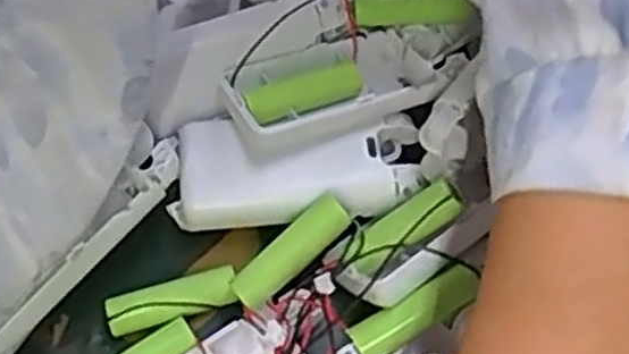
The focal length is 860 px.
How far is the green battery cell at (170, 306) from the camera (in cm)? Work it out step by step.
Edge pixels: (105, 314), (234, 278)
True size ≈ 5.0 cm
Size in pixels = √((234 - 105)² + (314 - 278)²) = 134 px
Depth = focal length · true size / size in pixels = 860 · 5.0 / 134 = 32.1 cm
